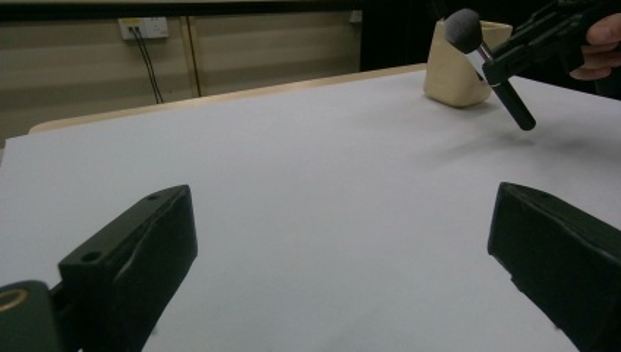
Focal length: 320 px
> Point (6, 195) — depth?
Estimated at 265 mm.
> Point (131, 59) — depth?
Estimated at 1279 mm.
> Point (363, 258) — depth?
Estimated at 217 mm.
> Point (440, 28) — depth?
Estimated at 440 mm.
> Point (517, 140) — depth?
Estimated at 381 mm.
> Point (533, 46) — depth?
Estimated at 299 mm.
